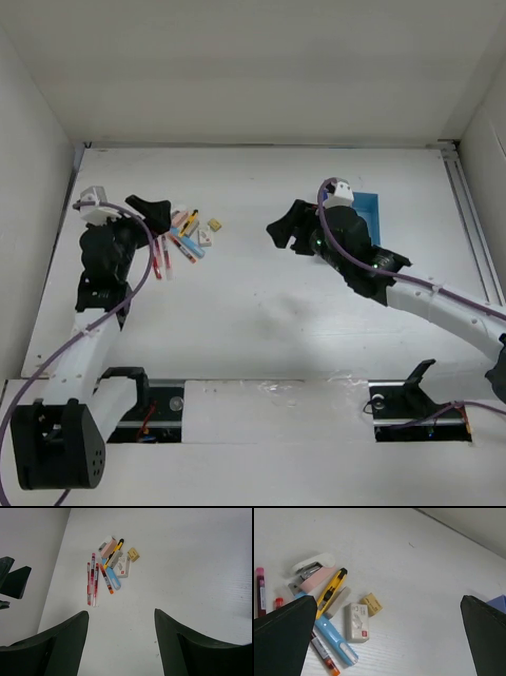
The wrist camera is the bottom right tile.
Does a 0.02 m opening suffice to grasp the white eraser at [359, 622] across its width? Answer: no
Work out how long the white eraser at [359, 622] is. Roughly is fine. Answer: 0.06 m
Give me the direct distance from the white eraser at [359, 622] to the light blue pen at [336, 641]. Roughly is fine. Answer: 0.04 m
